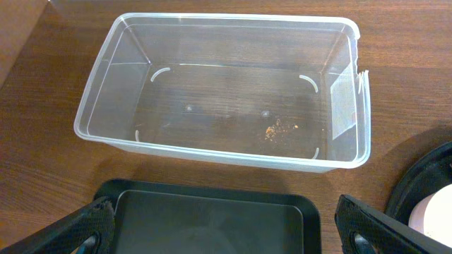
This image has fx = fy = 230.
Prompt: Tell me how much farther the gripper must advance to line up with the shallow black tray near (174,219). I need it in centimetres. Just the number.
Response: 14.6

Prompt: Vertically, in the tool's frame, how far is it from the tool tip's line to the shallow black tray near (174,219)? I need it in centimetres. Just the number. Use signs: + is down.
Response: 16.9

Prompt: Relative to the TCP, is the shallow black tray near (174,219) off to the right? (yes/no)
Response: no

